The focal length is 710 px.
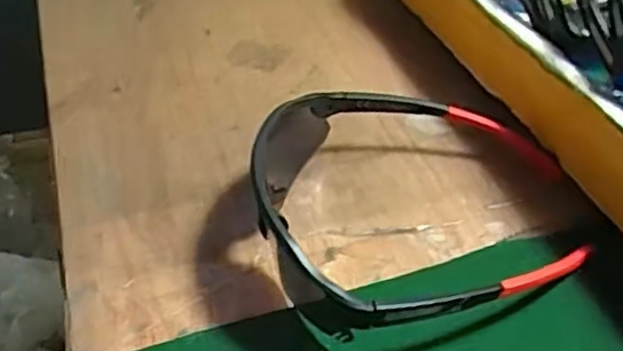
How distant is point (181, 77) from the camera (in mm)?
489

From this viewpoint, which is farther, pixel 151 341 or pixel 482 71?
pixel 482 71

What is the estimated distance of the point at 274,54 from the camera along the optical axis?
0.492m

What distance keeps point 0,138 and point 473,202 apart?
0.967 metres

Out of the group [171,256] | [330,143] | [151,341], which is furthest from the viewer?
[330,143]

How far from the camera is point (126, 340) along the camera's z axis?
0.338 metres

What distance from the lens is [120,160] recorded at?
43.7 cm

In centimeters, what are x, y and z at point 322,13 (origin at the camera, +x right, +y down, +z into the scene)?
(0.8, -12.3, 53.2)

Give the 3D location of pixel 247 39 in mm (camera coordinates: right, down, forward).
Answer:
(-47, -100, 520)

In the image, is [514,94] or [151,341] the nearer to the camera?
[151,341]

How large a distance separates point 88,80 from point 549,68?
1.001ft

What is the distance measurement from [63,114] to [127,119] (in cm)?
4.7

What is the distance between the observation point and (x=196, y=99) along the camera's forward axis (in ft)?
1.554

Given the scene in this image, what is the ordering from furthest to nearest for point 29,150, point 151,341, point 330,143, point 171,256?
point 29,150, point 330,143, point 171,256, point 151,341

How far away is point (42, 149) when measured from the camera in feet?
3.732

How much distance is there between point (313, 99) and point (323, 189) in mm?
52

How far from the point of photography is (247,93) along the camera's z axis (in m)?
0.467

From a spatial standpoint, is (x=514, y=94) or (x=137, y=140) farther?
(x=137, y=140)

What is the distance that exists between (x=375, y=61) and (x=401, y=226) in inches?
6.36

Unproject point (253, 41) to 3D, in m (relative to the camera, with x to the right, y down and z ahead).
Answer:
(-0.042, -0.097, 0.513)

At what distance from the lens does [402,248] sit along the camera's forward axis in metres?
0.368

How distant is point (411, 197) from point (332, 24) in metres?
0.185

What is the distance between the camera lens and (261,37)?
51.5cm
